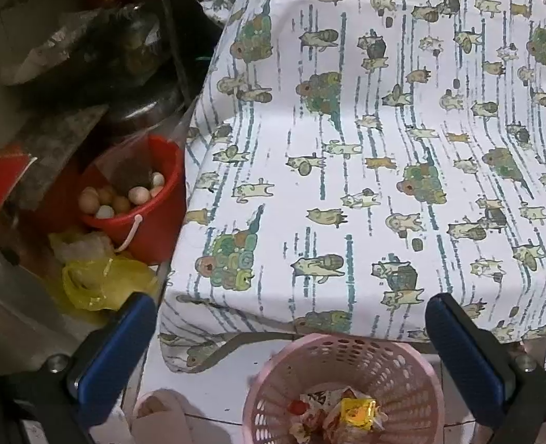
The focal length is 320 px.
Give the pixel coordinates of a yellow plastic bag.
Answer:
(103, 277)
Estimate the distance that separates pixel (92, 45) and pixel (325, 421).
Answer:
81.4 cm
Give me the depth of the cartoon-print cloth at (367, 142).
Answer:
43.7 cm
